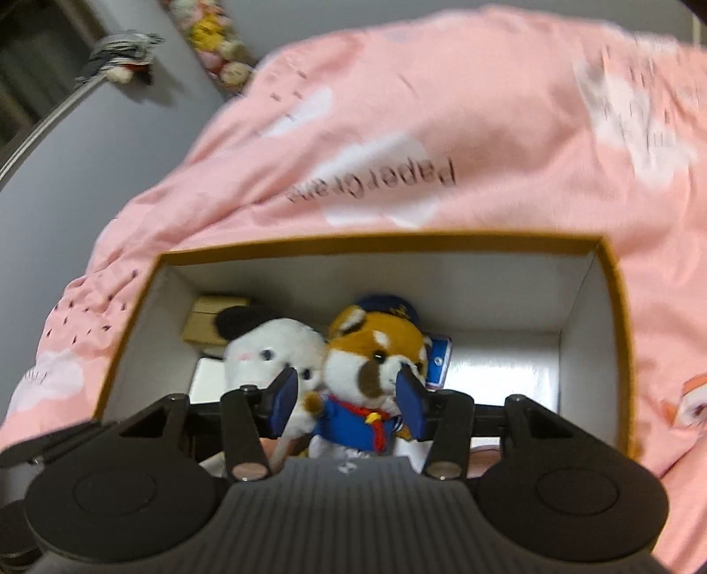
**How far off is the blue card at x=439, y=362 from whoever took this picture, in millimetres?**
225

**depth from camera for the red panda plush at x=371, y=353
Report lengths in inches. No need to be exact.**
7

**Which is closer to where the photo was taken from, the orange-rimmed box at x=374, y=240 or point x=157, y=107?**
orange-rimmed box at x=374, y=240

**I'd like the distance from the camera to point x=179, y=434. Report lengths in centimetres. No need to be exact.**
7

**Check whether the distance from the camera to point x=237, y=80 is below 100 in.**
yes

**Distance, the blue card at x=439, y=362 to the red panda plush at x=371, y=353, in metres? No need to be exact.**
0.06

